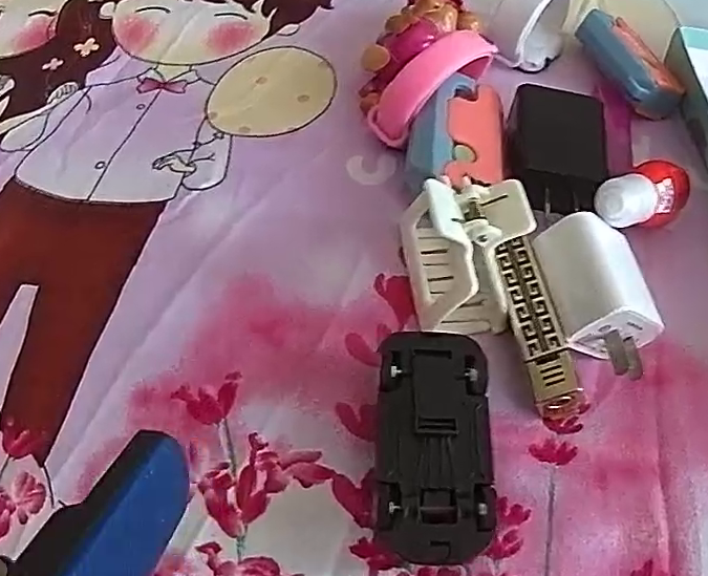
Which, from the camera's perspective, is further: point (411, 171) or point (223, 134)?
point (223, 134)

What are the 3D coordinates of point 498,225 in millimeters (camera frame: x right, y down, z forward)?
(48, -21, 209)

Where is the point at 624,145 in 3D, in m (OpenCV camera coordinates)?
(0.129, -0.068, 0.284)

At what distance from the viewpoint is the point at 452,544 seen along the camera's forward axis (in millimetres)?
166

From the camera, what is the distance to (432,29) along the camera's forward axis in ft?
0.93

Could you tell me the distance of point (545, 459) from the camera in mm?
201

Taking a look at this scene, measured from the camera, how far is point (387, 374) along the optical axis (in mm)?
192

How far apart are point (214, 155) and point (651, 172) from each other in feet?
0.61

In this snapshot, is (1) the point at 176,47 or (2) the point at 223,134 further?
(1) the point at 176,47

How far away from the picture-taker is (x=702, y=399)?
0.695 feet

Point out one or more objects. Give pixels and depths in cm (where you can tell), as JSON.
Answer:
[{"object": "gold bar", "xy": [543, 334], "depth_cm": 20.9}, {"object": "white ring", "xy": [543, 15]}, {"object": "red-and-white bottle", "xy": [653, 191], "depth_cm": 22.7}, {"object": "black adapter", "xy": [557, 146], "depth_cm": 25.5}, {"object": "upturned black toy car", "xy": [435, 450], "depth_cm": 18.0}, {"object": "cream hair clip", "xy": [452, 251], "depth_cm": 22.0}]

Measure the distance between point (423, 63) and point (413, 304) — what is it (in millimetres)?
99

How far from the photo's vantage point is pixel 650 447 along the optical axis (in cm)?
20.2

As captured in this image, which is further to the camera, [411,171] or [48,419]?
[411,171]

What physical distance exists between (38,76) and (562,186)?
270mm

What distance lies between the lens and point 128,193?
259 millimetres

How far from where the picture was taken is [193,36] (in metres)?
0.32

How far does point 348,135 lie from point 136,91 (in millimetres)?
111
